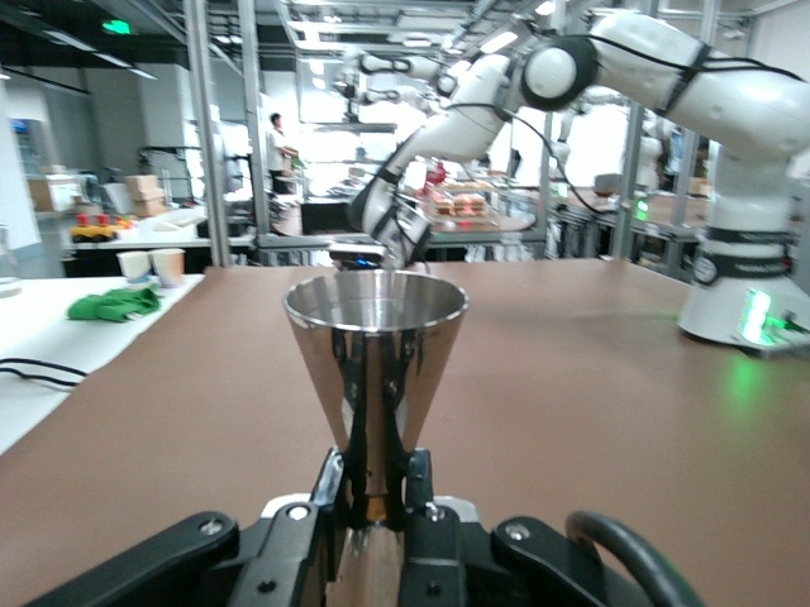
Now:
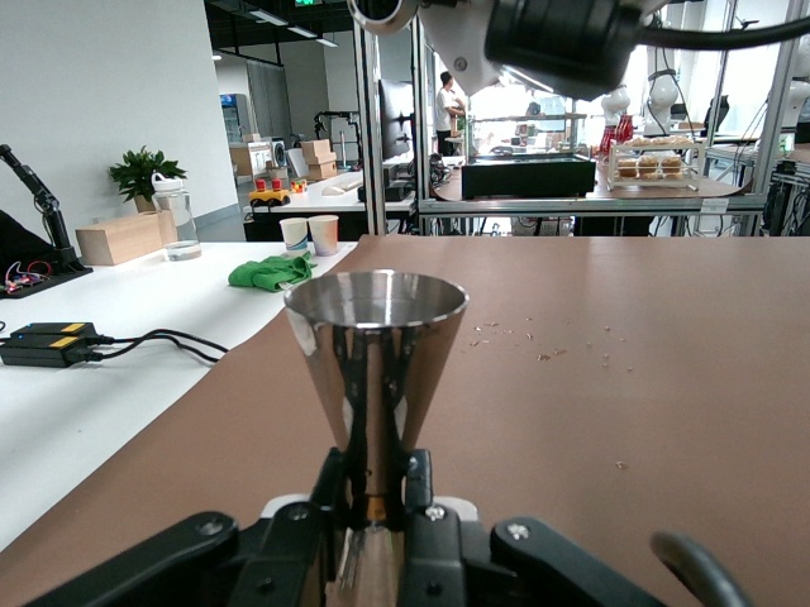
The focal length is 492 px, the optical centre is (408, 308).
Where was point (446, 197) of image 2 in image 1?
[285, 233]
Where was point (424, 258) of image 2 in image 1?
[272, 286]
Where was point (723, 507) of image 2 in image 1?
[508, 432]
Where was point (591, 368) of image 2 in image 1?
hidden
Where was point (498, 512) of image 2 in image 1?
hidden
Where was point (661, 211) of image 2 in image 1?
[472, 243]
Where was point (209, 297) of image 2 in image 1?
[48, 330]
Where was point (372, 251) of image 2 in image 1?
[220, 281]
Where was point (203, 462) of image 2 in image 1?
[87, 464]
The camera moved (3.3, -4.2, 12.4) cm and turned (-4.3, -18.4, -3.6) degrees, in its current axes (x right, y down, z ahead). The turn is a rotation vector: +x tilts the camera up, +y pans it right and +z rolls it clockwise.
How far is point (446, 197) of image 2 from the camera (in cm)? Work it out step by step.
Match in image 1: (285, 233)
Lens distortion: small
Corrected for the turn = (285, 233) rotated by (4.3, 18.4, 3.6) degrees = (451, 194)
Parallax in x = 451 - 446 = 5 px, too small to triangulate
Estimated depth ≈ 189.5 cm
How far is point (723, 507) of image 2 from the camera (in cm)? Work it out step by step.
Match in image 1: (508, 432)
Lens distortion: small
Corrected for the turn = (508, 432) rotated by (4.3, 18.4, 3.6) degrees = (679, 418)
Parallax in y = 418 - 507 = -89 px
Pixels from centre = 418 - 308 = 110 px
Depth = (focal length × move down - pixels from centre × move ahead) / parallax = (492 × (-4.2) - 110 × 12.4) / (-89) = (-2066.4 - 1364) / (-89) = -3430.4 / (-89) = 38.5 cm
